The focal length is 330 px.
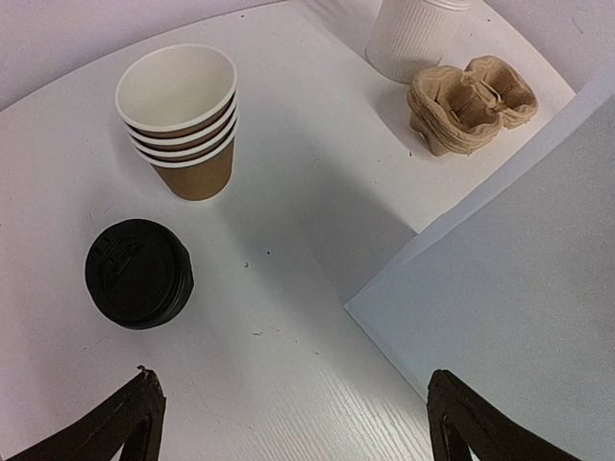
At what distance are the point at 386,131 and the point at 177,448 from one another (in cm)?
39.5

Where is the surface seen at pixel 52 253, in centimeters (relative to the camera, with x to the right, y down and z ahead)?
(-25.1, 3.0, 26.8)

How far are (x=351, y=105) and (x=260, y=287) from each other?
0.790 ft

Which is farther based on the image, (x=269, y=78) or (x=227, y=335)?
(x=269, y=78)

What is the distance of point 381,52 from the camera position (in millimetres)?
385

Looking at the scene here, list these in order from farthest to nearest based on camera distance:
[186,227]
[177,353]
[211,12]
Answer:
[211,12] > [186,227] > [177,353]

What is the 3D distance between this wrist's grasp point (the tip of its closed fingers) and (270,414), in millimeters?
184

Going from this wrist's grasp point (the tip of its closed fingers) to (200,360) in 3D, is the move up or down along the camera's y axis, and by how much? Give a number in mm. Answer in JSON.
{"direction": "down", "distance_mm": 63}

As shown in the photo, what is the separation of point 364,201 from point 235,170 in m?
0.134

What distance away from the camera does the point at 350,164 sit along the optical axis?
34.1 centimetres

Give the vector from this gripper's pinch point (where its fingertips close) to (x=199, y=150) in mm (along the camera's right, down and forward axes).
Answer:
(-67, -103, 118)

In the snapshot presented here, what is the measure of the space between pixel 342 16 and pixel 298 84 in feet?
0.633

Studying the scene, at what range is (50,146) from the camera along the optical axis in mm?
311

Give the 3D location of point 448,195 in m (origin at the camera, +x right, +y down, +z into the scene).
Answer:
(0.170, -0.032, 0.342)

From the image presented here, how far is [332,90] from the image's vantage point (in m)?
0.381

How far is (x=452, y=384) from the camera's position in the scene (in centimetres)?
7.9

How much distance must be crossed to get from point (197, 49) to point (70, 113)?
9.63 inches

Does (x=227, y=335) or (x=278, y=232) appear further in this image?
(x=278, y=232)

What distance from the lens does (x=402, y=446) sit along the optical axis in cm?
23.8

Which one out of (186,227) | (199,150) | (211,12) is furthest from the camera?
(211,12)

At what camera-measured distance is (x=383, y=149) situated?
35.5cm

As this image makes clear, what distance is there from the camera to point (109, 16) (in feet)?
1.114

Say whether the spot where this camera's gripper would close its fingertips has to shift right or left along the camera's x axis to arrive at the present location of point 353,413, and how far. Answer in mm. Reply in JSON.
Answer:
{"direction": "right", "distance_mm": 48}

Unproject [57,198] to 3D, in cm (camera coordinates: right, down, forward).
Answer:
(-26.3, -2.8, 28.9)

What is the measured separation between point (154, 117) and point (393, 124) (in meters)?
0.270

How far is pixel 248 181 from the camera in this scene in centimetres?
32.0

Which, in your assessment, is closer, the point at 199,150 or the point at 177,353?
the point at 199,150
